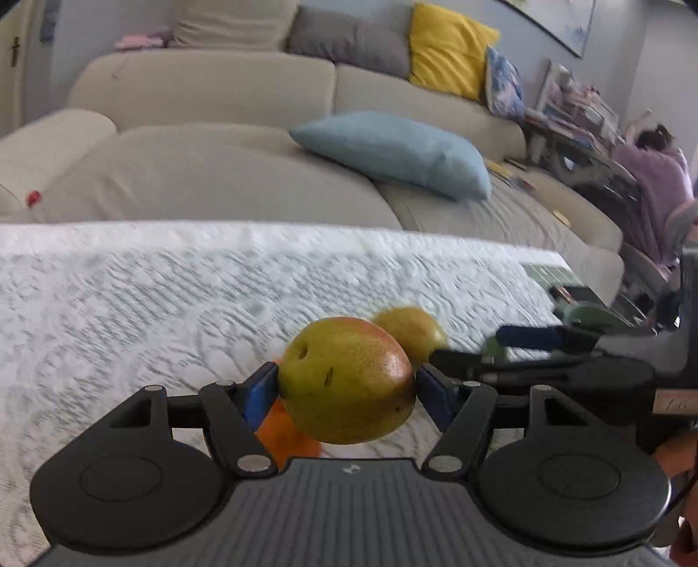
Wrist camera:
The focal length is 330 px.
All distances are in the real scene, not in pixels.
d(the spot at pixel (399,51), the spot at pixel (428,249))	1.03 m
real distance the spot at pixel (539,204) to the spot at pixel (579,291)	0.60 m
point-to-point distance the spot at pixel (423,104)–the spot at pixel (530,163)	0.65 m
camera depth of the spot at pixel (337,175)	0.63 m
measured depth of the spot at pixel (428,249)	0.48 m
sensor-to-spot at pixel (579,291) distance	0.49 m
